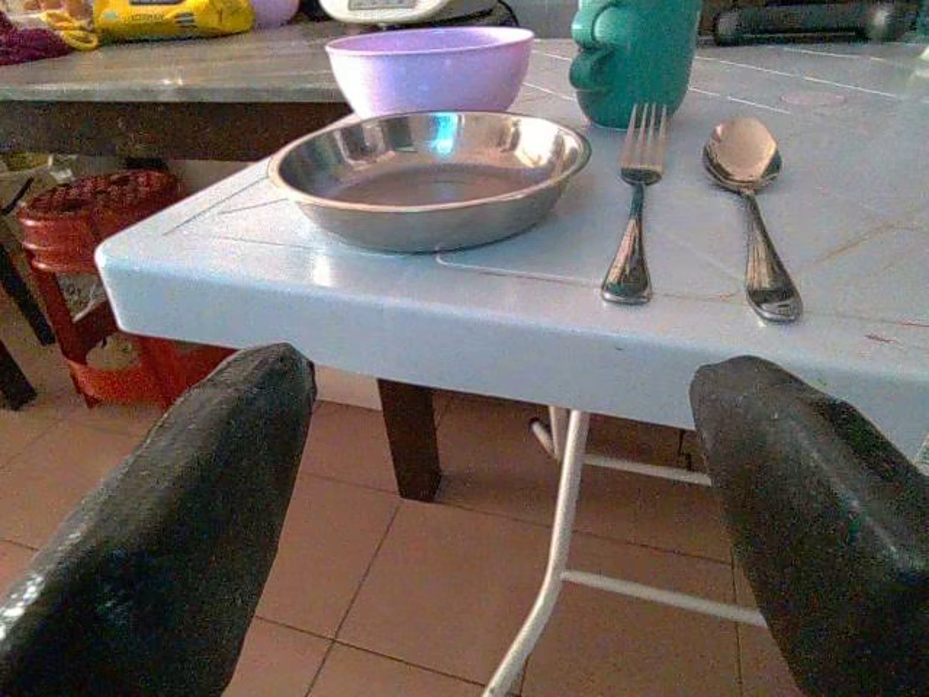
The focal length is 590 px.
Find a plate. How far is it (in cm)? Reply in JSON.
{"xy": [431, 174], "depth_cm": 34.0}
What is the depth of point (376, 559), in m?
0.961
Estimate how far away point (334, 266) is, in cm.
25.6
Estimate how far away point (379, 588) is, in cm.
92.0
